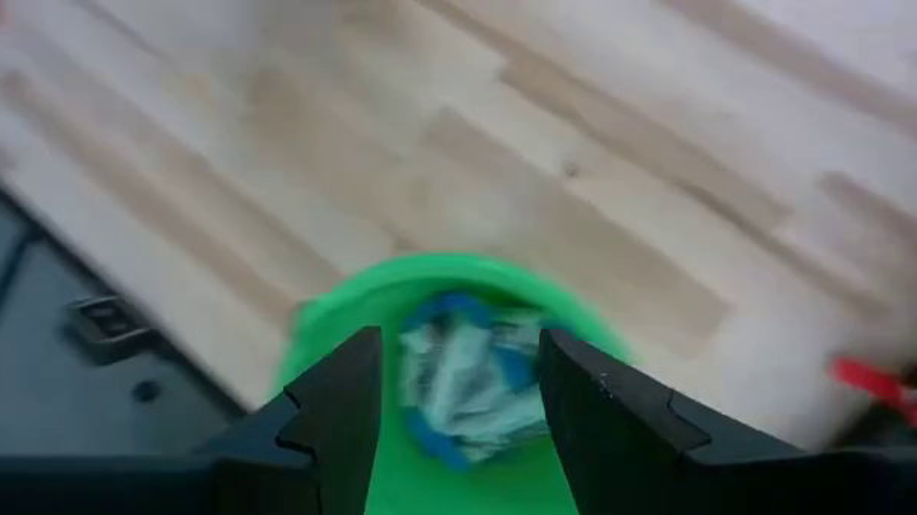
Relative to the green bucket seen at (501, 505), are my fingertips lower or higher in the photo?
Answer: Higher.
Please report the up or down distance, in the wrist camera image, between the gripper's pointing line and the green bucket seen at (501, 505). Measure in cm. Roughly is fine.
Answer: 17 cm down.
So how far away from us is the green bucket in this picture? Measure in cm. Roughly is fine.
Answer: Roughly 28 cm.
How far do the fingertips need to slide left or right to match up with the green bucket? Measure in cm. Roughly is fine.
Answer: 3 cm to the right.
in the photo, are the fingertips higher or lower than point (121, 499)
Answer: Higher.
